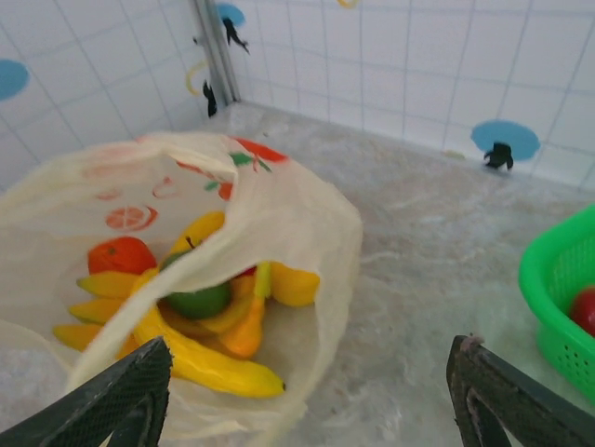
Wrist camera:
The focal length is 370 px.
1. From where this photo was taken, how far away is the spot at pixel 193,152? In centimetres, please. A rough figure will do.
around 25 centimetres
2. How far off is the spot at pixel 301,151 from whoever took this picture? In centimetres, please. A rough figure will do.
around 61 centimetres
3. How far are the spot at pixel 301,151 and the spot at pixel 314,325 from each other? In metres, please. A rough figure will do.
around 0.33 metres
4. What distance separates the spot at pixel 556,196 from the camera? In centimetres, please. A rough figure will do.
around 46 centimetres
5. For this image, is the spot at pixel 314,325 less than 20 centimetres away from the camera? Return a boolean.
false
